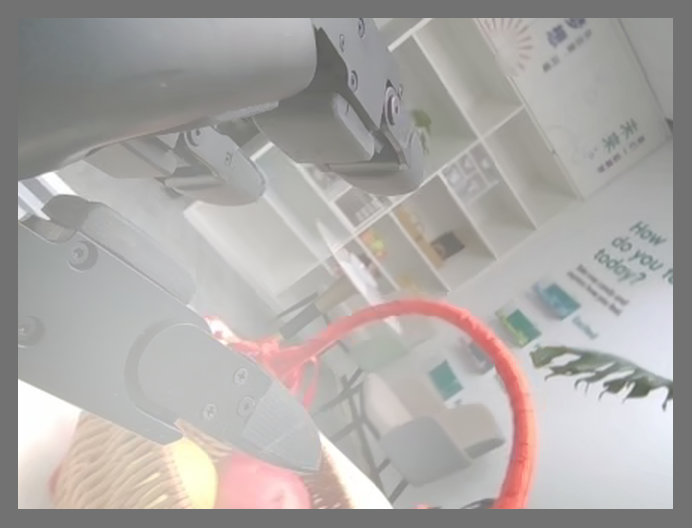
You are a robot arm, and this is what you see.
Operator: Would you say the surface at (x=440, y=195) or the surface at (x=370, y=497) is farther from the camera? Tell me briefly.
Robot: The surface at (x=440, y=195) is the more distant one.
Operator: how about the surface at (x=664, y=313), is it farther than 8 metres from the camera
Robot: No
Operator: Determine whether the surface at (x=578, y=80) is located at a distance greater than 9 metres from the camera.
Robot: No
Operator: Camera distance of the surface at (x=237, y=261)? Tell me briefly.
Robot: About 3.81 metres from the camera.
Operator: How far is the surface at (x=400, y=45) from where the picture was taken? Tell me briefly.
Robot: Roughly 3.69 metres.
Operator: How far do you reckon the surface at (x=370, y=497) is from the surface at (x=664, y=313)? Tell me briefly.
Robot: About 2.87 metres, straight-line.
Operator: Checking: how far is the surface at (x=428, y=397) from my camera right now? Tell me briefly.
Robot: 3.30 metres.
